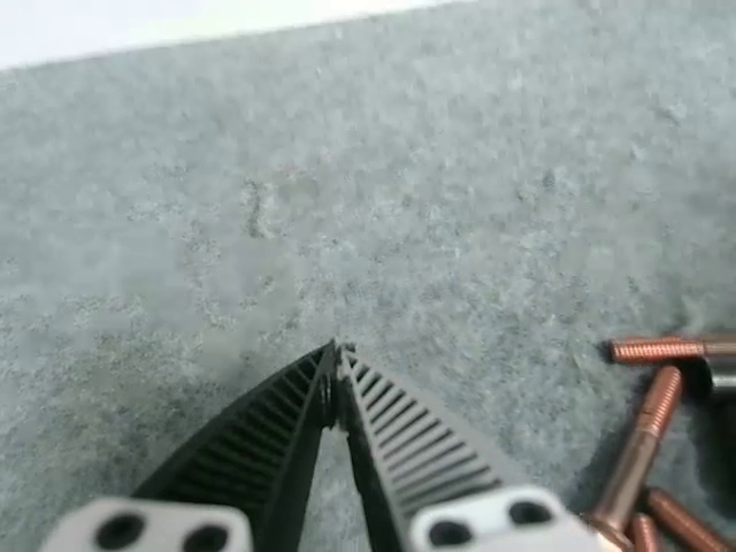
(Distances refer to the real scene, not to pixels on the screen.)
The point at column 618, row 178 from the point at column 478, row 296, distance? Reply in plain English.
Straight-line distance, the point at column 618, row 178 to the point at column 478, row 296: 95mm.
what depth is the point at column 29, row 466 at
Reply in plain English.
Relative to the camera, the point at column 29, row 466 sits at a depth of 202mm.
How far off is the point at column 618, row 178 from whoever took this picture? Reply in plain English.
In camera coordinates, the point at column 618, row 178 has a depth of 246mm.
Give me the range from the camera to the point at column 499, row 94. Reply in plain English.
The camera is separated from the point at column 499, row 94 by 302mm.
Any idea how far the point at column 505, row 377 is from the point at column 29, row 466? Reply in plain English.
Going straight from the point at column 505, row 377 to the point at column 29, row 466 covers 187mm.
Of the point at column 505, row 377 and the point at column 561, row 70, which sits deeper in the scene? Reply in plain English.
Given the point at column 505, row 377 and the point at column 561, row 70, the farther one from the lens is the point at column 561, row 70.
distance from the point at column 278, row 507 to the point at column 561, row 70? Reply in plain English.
A straight line from the point at column 278, row 507 to the point at column 561, row 70 would be 303mm long.
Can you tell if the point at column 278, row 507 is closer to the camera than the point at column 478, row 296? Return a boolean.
true
